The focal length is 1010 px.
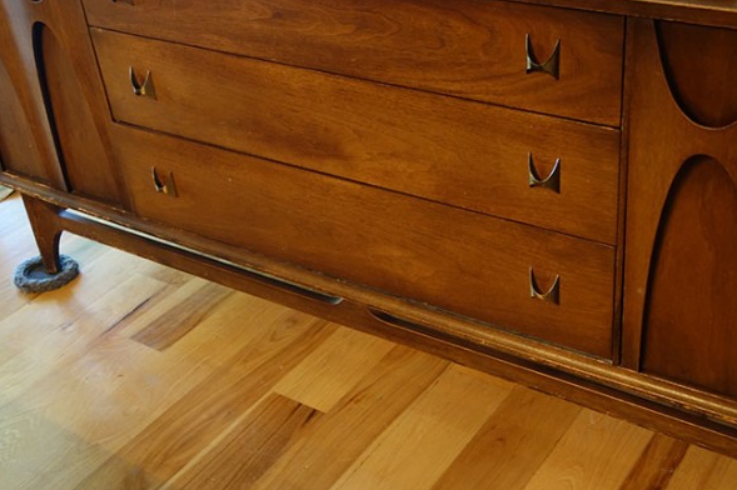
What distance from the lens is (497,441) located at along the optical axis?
163 centimetres

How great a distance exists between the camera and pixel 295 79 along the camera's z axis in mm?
1438

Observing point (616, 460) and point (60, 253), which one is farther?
point (60, 253)

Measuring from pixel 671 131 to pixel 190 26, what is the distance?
0.74 metres

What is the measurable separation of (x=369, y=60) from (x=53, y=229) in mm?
1009

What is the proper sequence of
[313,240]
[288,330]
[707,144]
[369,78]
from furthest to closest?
1. [288,330]
2. [313,240]
3. [369,78]
4. [707,144]

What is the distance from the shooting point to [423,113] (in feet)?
4.36

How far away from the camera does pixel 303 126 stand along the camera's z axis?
148 cm

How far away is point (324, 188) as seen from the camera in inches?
59.7

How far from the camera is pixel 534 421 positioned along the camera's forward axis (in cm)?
166

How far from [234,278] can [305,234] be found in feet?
0.79

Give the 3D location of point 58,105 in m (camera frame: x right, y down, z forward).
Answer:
(-0.55, -0.25, 1.83)

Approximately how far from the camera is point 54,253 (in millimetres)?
2145

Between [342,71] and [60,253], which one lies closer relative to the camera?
[342,71]

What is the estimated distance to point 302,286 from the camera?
5.57 ft

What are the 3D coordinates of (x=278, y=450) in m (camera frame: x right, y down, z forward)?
(-0.15, 0.34, 1.66)

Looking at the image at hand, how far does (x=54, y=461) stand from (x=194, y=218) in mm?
464

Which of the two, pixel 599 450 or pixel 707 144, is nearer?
pixel 707 144

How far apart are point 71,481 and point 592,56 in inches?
42.2

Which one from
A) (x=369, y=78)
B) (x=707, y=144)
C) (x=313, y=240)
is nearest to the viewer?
(x=707, y=144)

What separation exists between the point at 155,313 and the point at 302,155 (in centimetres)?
68

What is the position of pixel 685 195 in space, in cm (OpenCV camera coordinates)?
(37, -6, 117)

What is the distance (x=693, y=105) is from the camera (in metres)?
1.11
